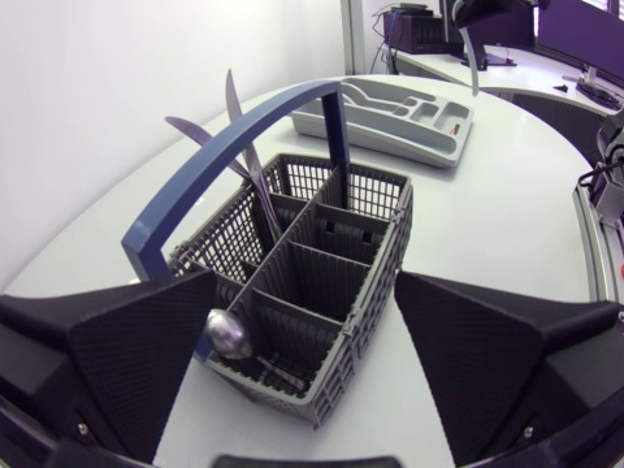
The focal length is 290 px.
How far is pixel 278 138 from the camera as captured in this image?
0.60 m

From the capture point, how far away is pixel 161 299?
0.223 feet

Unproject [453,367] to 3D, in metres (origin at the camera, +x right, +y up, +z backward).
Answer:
(0.037, -0.036, -0.066)

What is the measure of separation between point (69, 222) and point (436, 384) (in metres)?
0.70

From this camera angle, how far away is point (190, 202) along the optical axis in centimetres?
12.1

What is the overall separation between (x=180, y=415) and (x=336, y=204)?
272 millimetres

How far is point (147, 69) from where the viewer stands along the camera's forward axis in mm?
531

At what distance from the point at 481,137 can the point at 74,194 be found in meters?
0.90

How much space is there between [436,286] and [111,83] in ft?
2.29

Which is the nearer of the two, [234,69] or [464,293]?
[464,293]

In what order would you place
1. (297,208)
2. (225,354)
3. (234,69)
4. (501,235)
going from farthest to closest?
(234,69) → (501,235) → (297,208) → (225,354)

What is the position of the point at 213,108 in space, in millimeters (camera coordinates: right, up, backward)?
(-280, 354, -752)

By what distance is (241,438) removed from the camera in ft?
0.70

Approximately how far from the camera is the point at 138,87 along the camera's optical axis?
0.53 meters

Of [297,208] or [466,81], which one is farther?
[466,81]

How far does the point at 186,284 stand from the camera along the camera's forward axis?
0.08 m

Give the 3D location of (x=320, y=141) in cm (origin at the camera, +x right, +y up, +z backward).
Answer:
(1.8, 18.7, -57.4)

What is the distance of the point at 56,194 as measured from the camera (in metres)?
0.44

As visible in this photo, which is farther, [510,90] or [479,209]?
[510,90]

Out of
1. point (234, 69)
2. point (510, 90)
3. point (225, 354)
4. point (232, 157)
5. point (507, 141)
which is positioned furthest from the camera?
point (510, 90)

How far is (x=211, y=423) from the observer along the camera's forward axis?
0.23m

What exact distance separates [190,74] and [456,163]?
2.179 ft

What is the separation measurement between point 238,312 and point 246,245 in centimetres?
11.7
